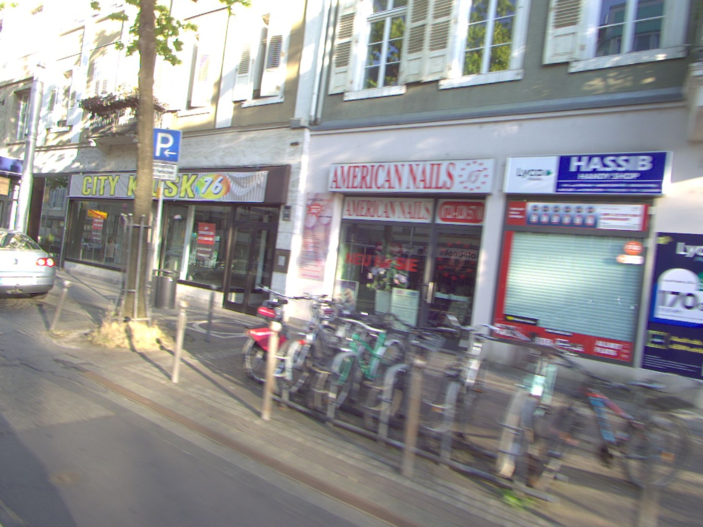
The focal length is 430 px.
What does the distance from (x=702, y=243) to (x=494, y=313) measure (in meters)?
3.10

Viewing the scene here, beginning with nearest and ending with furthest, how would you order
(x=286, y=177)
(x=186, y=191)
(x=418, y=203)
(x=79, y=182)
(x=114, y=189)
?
(x=418, y=203) < (x=286, y=177) < (x=186, y=191) < (x=114, y=189) < (x=79, y=182)

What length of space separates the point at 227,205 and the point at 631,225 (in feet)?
30.9

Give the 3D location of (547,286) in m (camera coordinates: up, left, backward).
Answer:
(-0.37, -3.32, -7.34)

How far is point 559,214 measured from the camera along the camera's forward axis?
23.8ft

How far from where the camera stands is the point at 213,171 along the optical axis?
11.6 meters

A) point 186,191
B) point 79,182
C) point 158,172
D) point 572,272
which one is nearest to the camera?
point 572,272

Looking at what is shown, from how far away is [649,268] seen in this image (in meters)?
6.53

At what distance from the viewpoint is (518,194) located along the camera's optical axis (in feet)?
25.2

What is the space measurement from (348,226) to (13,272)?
6816 mm

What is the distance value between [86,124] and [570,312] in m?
17.2

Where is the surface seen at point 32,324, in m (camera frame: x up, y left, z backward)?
(-0.97, 5.29, -7.17)

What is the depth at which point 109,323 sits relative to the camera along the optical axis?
266 inches

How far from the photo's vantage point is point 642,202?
21.9 feet

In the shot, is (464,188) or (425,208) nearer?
(464,188)

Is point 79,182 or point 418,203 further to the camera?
point 79,182

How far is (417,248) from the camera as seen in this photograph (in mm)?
14872

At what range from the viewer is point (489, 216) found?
25.9 feet

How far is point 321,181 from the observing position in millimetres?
10049

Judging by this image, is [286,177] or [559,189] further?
[286,177]

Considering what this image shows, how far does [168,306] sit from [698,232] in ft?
28.6

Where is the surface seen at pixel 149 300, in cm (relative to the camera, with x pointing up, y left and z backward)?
(-58, 328, -702)

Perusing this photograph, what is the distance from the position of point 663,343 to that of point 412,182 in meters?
4.87
